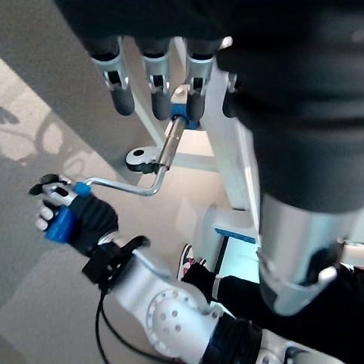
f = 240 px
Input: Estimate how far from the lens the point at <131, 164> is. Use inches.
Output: 27.9
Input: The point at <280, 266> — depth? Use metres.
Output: 0.087
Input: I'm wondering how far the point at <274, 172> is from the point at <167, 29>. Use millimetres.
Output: 49
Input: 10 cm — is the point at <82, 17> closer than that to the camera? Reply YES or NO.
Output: YES
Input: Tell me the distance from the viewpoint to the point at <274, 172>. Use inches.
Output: 2.6
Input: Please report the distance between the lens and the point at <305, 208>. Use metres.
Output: 0.067
